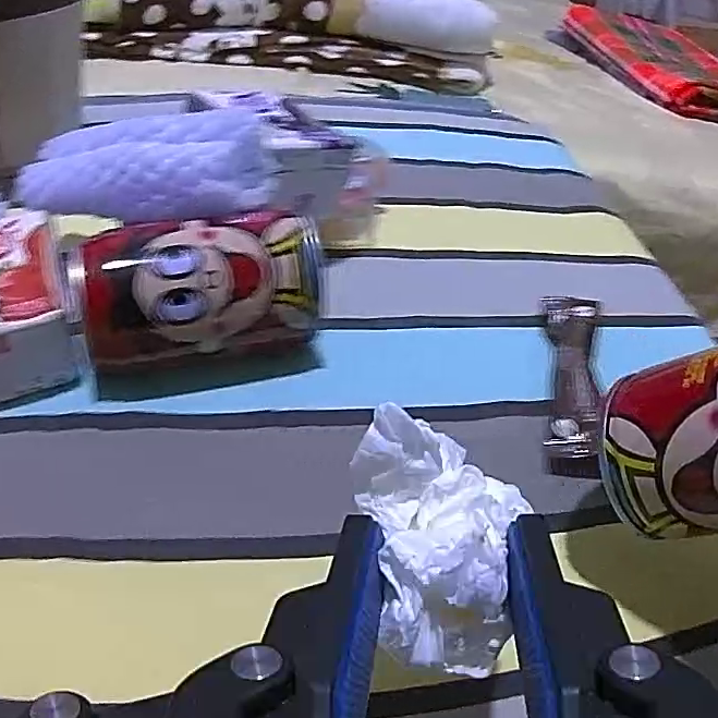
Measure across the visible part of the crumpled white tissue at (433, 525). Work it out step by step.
Actual size: about 4.5 cm
Endpoints: (409, 665), (449, 437)
Size in the image = sqrt((449 - 409)^2 + (665 - 437)^2) = 231 px
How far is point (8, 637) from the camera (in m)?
0.143
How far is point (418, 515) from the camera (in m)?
0.121
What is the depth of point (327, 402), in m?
0.236
